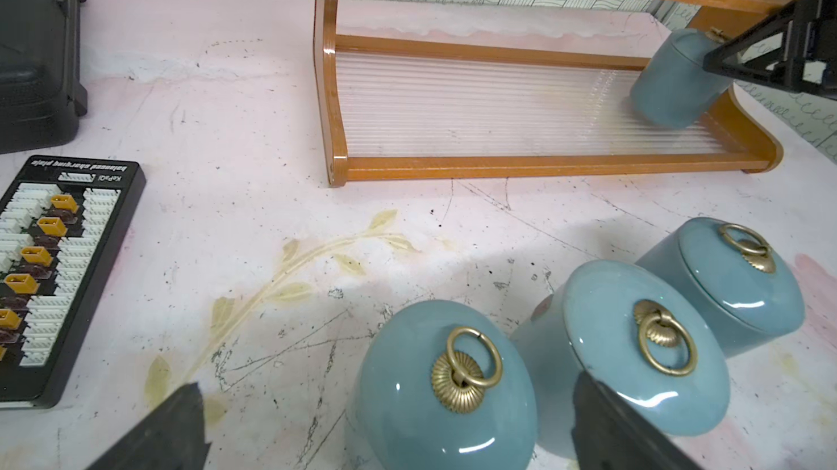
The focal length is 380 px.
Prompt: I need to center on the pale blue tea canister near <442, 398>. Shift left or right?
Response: Right

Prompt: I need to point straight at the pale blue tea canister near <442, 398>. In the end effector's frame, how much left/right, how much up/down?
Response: Right by 1.9 cm and down by 4.4 cm

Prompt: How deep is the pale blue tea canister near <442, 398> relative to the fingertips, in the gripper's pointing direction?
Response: 3.4 cm

